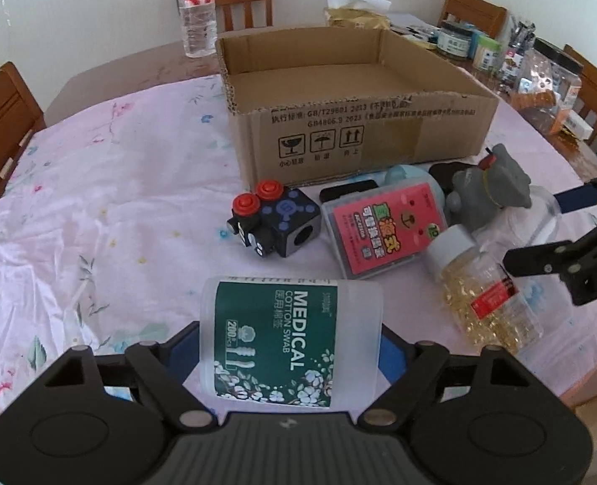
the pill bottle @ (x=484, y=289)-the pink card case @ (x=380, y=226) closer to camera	the pill bottle
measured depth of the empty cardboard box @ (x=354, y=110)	21.0 cm
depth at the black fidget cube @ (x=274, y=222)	19.9 cm
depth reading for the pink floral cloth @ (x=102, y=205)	24.1 cm
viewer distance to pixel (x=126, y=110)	34.9 cm
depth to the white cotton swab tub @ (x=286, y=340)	12.5 cm
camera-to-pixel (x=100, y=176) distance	26.6 cm
